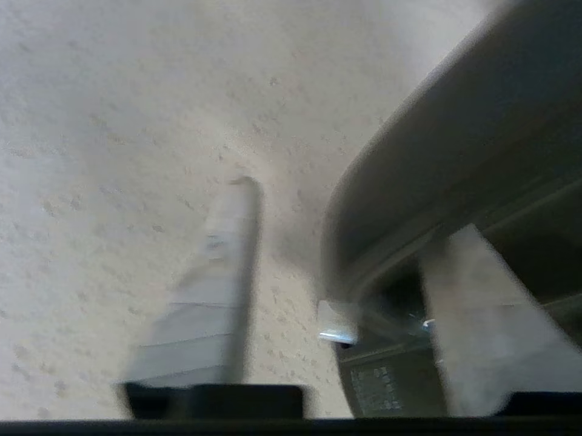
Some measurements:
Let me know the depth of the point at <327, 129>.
roughly 22.0 cm
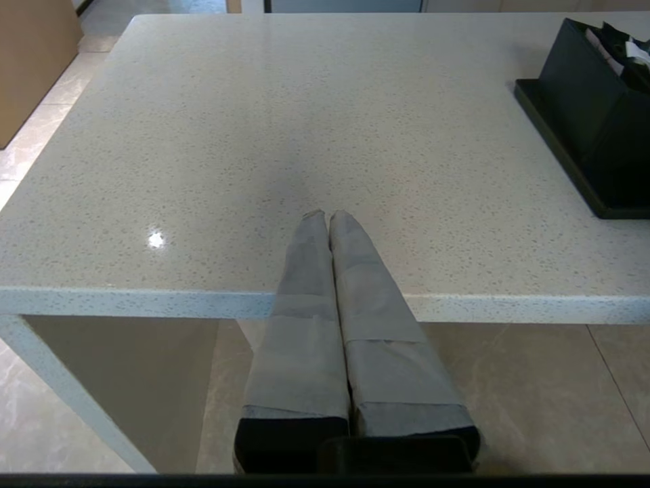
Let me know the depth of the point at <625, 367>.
roughly 133.2 cm
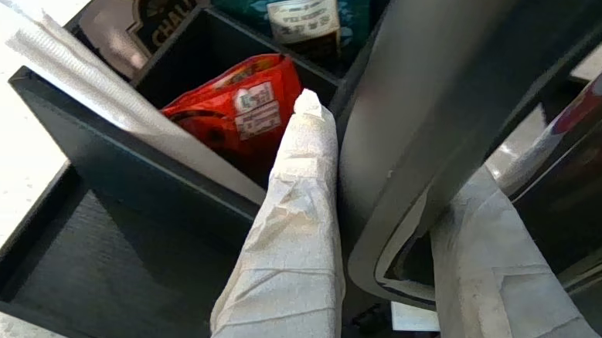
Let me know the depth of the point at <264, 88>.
roughly 22.2 cm
